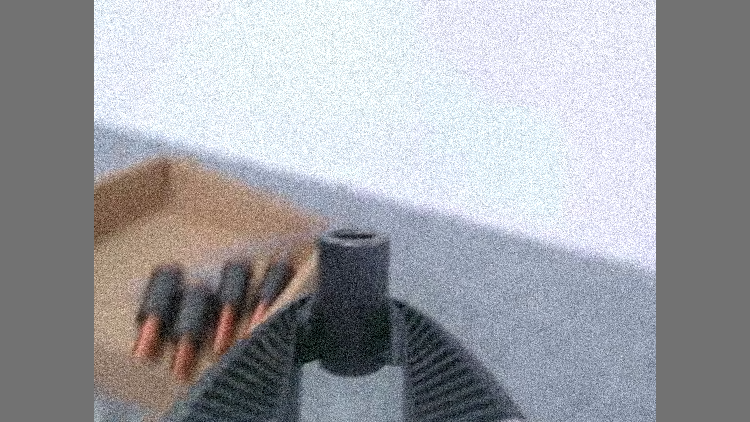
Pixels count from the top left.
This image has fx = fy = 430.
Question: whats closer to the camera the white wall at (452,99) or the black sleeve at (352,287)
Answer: black sleeve

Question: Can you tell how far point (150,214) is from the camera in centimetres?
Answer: 33.0

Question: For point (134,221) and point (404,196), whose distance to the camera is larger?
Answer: point (404,196)

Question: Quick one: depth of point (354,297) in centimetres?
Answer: 11.1

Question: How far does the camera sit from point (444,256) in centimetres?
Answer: 38.5

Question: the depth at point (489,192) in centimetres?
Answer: 44.6

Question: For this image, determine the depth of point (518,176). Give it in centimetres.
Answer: 43.6

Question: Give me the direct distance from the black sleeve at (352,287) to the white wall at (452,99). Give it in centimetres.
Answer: 32.5

